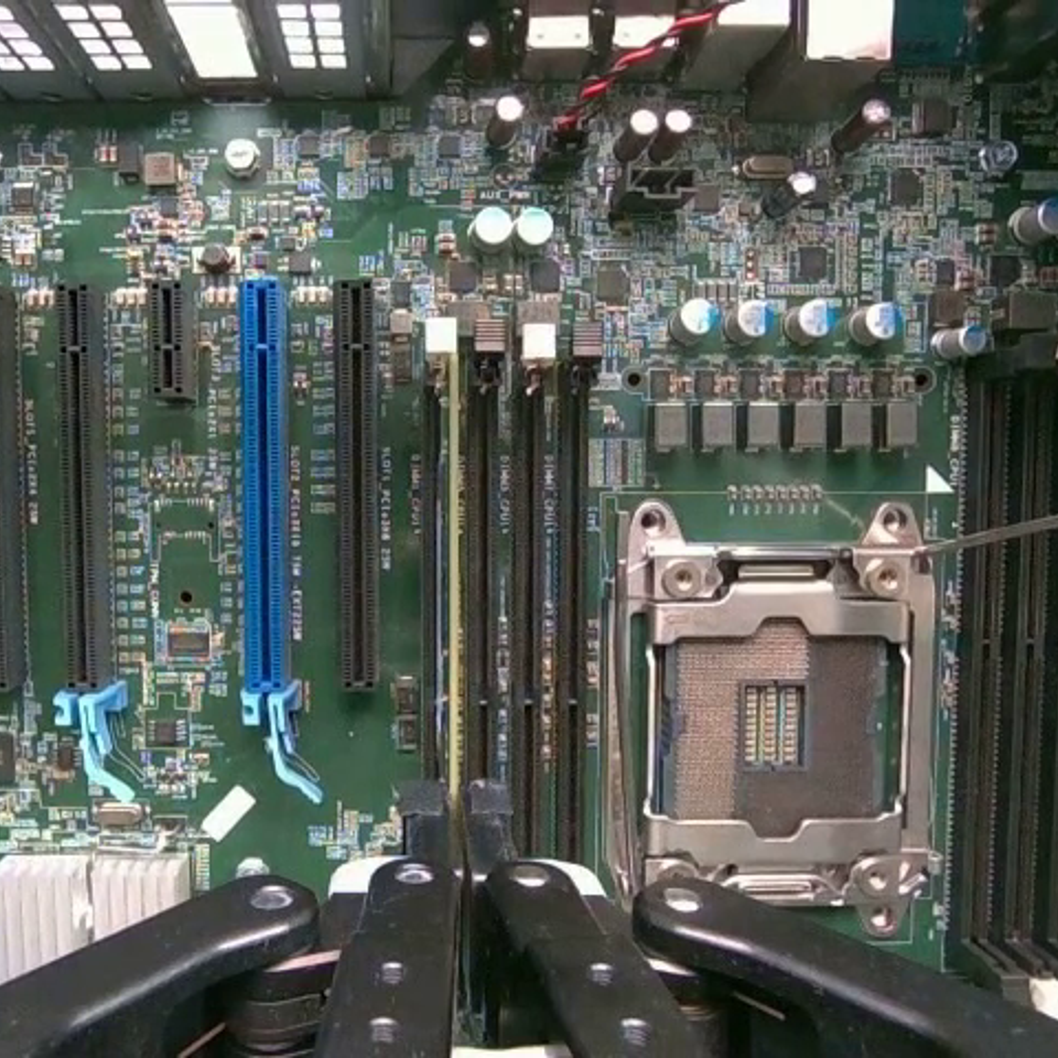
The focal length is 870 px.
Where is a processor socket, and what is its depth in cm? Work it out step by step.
Position in the image: (772, 717)
Opposite edges: (604, 716), (931, 720)
Size in the image = √((931 - 604)² + (720 - 716)²) = 327 px
Actual size ≈ 7.7 cm
Depth = focal length · actual size / size in the image = 870 · 7.7 / 327 = 20.5 cm
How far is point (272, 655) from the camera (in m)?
0.196
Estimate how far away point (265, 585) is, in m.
0.195
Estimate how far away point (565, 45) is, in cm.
18.0
